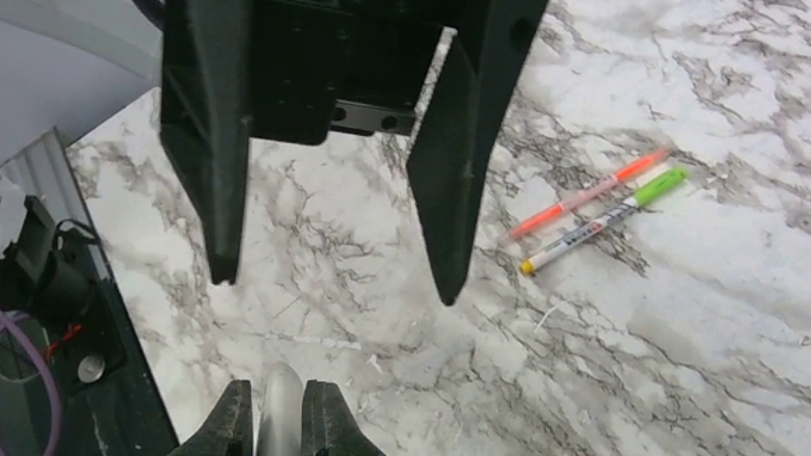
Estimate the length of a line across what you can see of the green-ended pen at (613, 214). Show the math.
Real span ≈ 14.6 cm
Edge pixels: (521, 272), (686, 169)
Apparent span = √((686 − 521)² + (272 − 169)²) = 195 px
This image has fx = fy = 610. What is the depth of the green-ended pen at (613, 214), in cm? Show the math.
Distance = focal length × real span / apparent span = 610 × 14.6 / 195 = 45.7 cm
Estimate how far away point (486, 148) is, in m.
0.175
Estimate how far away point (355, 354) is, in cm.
49.6
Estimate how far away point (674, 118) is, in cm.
48.9
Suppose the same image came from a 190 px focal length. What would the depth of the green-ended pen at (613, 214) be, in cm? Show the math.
Distance = focal length × real span / apparent span = 190 × 14.6 / 195 = 14.2 cm
